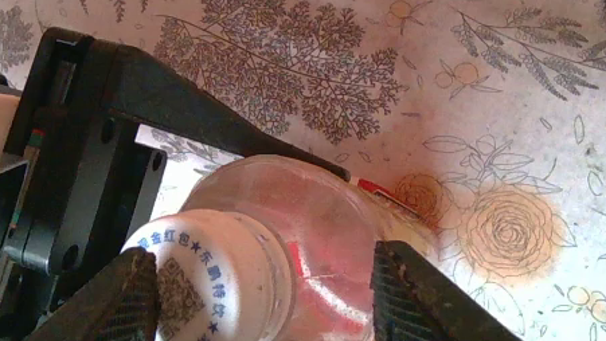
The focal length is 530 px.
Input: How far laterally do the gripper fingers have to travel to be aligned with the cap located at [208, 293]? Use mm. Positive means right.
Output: -11
